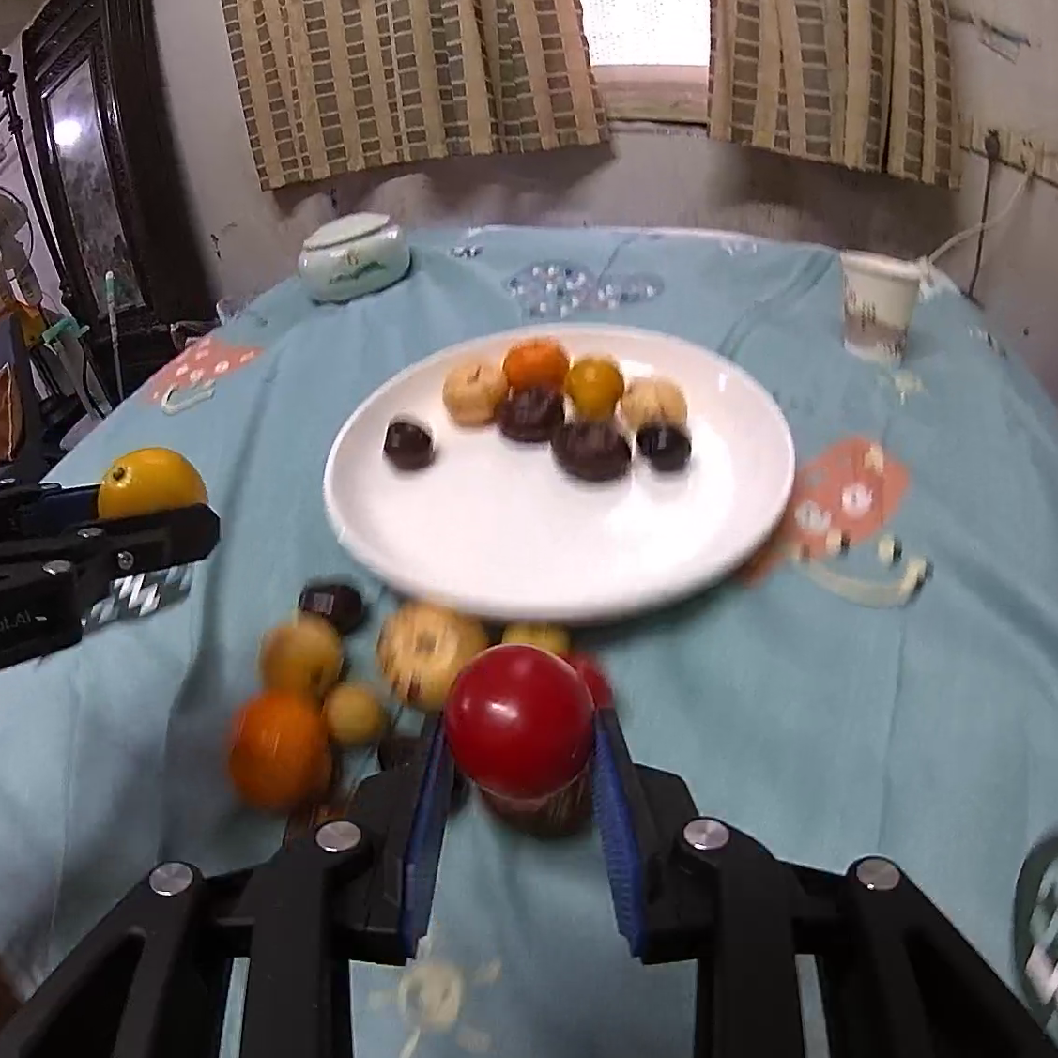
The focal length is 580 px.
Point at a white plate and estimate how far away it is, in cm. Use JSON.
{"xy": [487, 532], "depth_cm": 29.5}
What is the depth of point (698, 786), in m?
0.197
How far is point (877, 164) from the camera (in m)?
0.632
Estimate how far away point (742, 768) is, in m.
0.198
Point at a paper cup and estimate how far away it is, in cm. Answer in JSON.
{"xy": [879, 283], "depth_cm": 33.6}
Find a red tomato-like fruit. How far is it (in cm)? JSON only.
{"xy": [519, 714], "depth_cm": 10.6}
